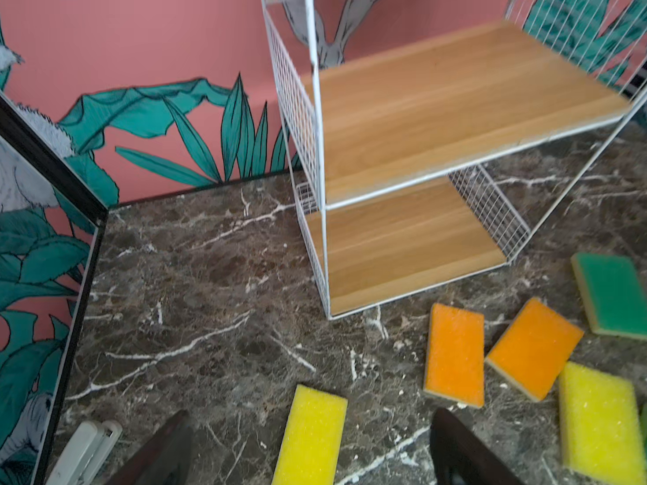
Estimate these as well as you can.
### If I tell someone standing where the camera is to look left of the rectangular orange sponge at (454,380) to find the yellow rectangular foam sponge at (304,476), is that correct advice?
yes

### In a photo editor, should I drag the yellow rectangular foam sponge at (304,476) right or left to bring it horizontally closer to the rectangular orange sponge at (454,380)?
right

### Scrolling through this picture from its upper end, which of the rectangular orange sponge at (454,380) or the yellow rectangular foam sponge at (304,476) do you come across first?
the rectangular orange sponge

